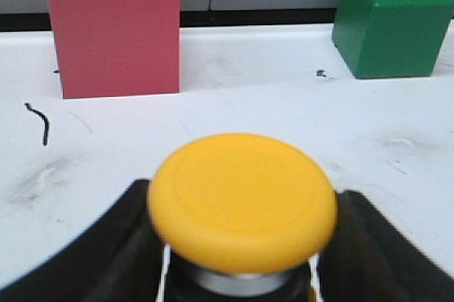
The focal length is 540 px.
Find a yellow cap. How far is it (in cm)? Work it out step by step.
Position in the image: (242, 203)
Endpoints: (149, 203), (335, 203)
Size in the image = 335 - 149 = 186 px
True size ≈ 3.6 cm
Distance from the camera = focal length × true size / size in the image = 540 × 3.6 / 186 = 10.5 cm
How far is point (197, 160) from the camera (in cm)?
11.1
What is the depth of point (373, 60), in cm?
30.8
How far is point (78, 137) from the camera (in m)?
0.26
